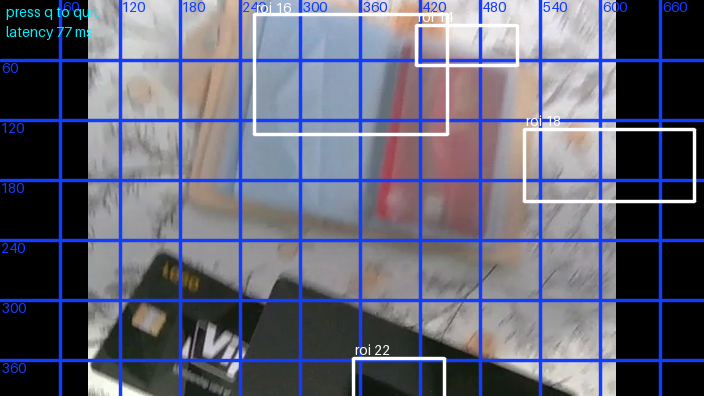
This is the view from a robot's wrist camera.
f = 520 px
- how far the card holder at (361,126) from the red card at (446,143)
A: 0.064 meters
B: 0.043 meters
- B
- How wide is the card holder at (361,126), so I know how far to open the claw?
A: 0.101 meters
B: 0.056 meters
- A
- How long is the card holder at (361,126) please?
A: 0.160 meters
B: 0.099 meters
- A
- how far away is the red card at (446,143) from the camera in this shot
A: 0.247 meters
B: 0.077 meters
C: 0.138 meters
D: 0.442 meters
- A
